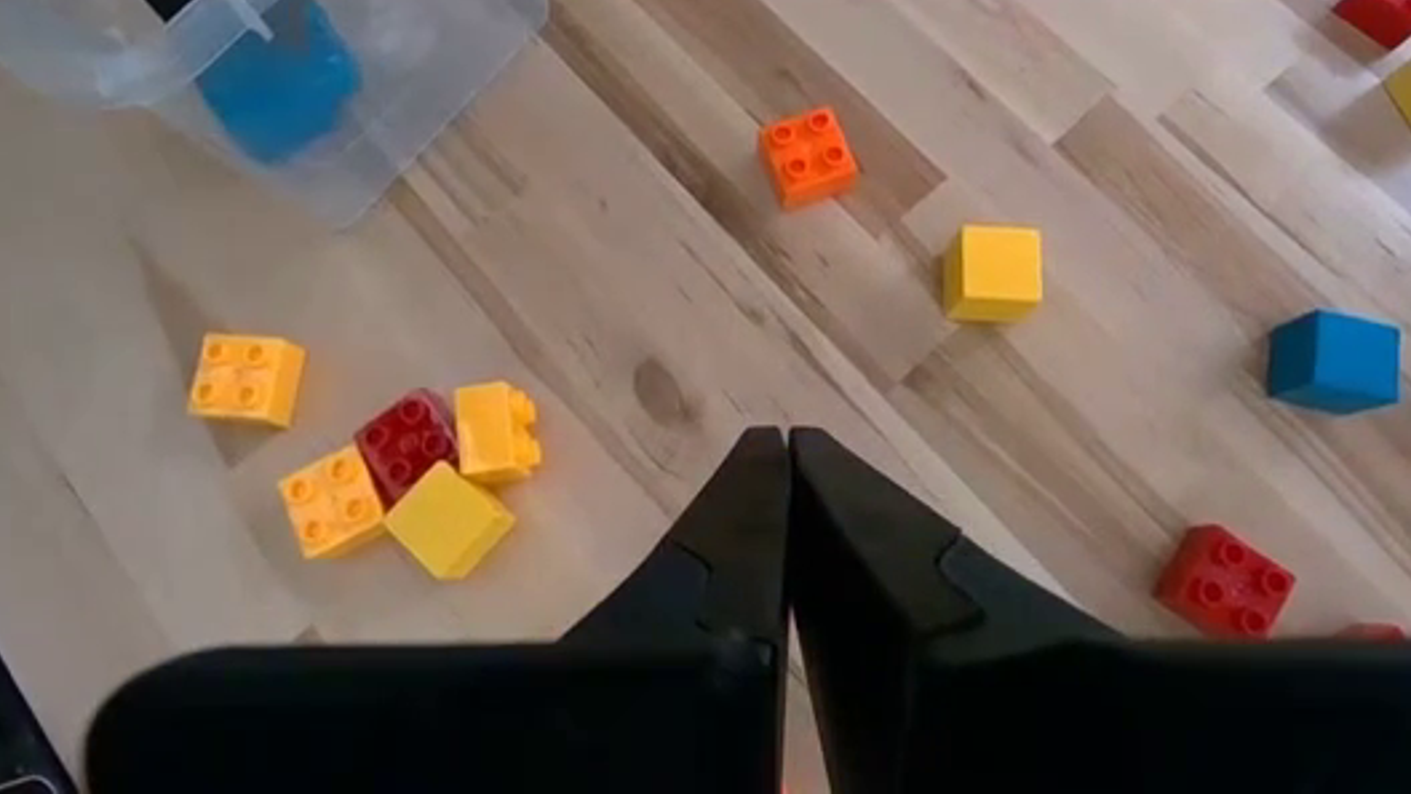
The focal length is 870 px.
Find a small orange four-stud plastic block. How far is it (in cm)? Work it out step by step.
Pixel: (805, 148)
Edge pixels: (795, 118), (822, 200)
Size in pixels = √((822 − 795)² + (200 − 118)²) = 86 px
Actual size ≈ 3.6 cm
Depth = focal length × actual size ÷ size in pixels = 870 × 3.6 ÷ 86 = 36.4 cm
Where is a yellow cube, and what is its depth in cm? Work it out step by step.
Pixel: (995, 287)
Edge pixels: (992, 225), (992, 322)
Size in pixels = 322 − 225 = 97 px
Actual size ≈ 3.8 cm
Depth = focal length × actual size ÷ size in pixels = 870 × 3.8 ÷ 97 = 34.1 cm
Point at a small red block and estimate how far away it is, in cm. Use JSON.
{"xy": [1225, 589], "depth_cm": 29.8}
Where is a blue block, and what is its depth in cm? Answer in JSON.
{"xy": [1332, 375], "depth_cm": 31.2}
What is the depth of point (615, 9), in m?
0.400
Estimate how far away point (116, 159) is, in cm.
38.2
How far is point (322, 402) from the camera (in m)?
0.347
